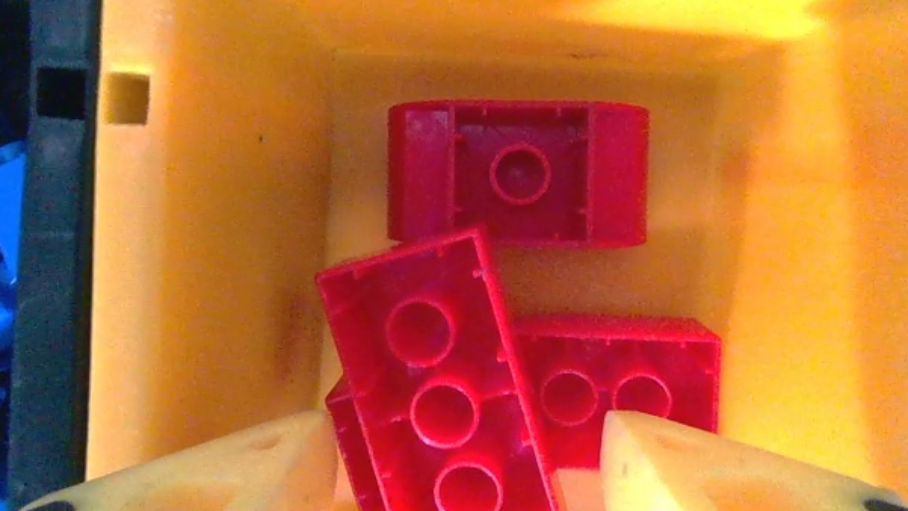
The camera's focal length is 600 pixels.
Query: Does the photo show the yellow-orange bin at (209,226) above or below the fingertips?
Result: above
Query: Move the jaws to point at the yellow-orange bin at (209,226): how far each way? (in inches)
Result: 1.5 in to the left, then 1.3 in up
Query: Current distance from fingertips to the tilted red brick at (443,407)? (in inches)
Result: 0.8 in
